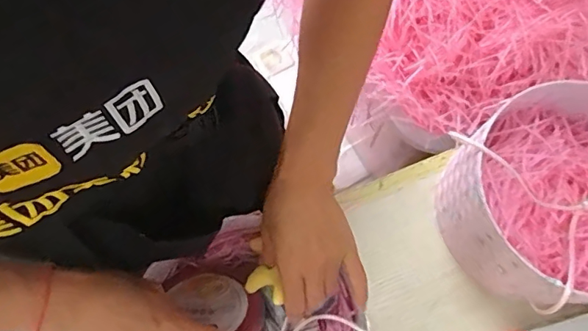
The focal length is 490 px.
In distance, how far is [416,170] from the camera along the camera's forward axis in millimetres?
663

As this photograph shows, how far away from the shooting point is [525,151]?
22.22 inches

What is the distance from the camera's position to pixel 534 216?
0.554m

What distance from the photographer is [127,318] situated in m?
0.379

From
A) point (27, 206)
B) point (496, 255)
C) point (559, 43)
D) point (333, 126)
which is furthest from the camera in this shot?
point (559, 43)

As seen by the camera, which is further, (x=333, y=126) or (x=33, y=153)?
(x=333, y=126)

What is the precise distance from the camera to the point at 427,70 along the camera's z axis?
2.342 feet

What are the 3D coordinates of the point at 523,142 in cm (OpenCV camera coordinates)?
(26.4, -2.7, 57.4)

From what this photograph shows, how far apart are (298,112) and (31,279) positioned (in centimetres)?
24.1

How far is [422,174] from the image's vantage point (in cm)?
66.0

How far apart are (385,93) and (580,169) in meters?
0.270

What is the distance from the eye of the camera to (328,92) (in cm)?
40.1

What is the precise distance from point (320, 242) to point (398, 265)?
220 mm

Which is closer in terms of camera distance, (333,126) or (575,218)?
(333,126)

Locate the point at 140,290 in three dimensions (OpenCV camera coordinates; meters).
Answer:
(-0.125, 0.101, 0.394)

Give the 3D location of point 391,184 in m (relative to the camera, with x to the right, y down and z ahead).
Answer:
(0.126, 0.024, 0.647)

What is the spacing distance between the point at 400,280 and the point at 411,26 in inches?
14.27

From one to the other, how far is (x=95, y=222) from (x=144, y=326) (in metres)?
0.091

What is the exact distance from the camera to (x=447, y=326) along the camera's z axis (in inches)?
23.53

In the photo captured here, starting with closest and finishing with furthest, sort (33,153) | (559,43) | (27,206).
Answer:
(33,153) < (27,206) < (559,43)

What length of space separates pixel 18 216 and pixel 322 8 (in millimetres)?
258

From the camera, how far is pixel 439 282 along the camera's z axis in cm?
60.8
